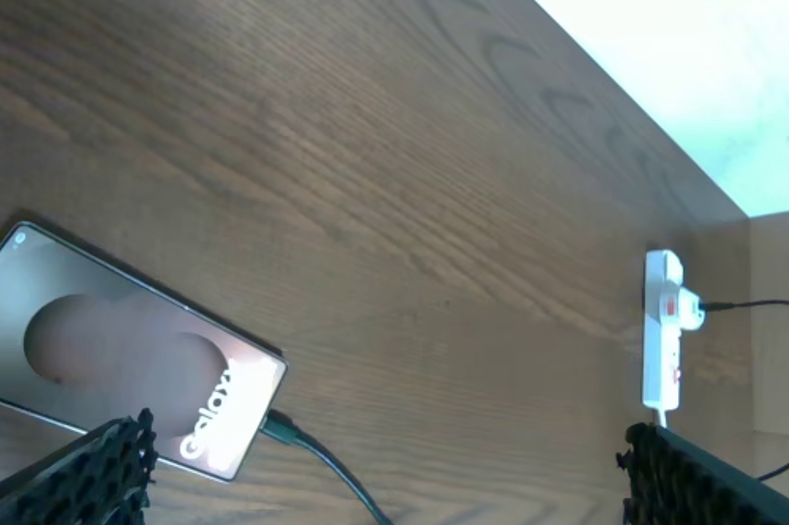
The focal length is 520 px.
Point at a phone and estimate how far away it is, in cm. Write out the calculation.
Pixel: (65, 339)
Opposite edges: (73, 429), (135, 273)
Span in the image = sqrt((135 - 73)^2 + (429 - 273)^2) = 168 px
Physical span ≈ 8.2 cm
Depth = focal length * physical span / span in the image = 520 * 8.2 / 168 = 25.4 cm
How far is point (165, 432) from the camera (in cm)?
27.7
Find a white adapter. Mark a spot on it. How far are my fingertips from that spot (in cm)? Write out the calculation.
Where the fingertips would meet: at (396, 451), depth ≈ 9.5 cm
White adapter: at (672, 310), depth ≈ 64.2 cm
Ahead = object depth - fingertip depth = 64.2 - 9.5 = 54.7 cm
Right of the fingertips ≈ 34.2 cm
Down from the fingertips ≈ 1.8 cm
Distance = sqrt(ahead^2 + right^2 + down^2) = sqrt(54.7^2 + 34.2^2 + 1.8^2) = 64.5 cm
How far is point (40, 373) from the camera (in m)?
0.243
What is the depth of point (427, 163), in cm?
43.8
